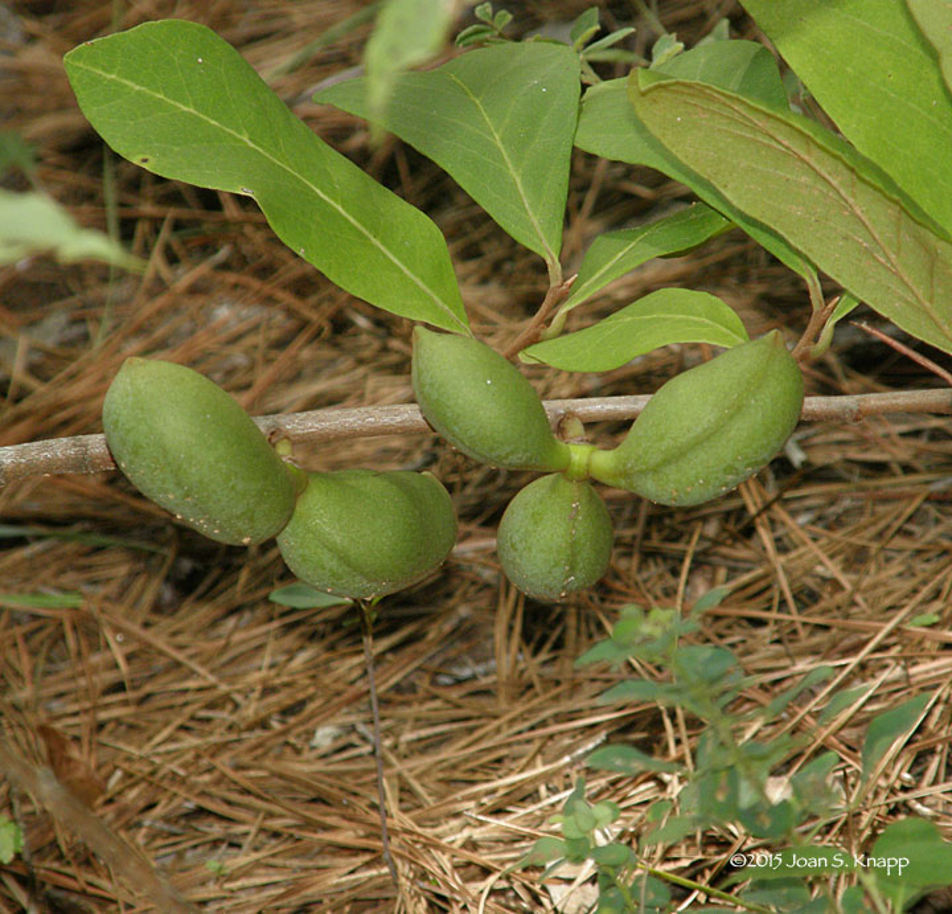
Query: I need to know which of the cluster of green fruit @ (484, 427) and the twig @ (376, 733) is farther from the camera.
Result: The twig.
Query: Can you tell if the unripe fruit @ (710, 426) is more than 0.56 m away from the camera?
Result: No.
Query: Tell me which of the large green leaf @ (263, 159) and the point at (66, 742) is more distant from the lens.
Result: The point at (66, 742).
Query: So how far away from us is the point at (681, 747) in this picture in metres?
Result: 0.355 m.
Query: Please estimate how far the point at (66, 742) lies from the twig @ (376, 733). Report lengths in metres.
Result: 0.099 m.
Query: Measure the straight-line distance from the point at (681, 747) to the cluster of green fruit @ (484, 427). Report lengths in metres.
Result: 0.127 m.
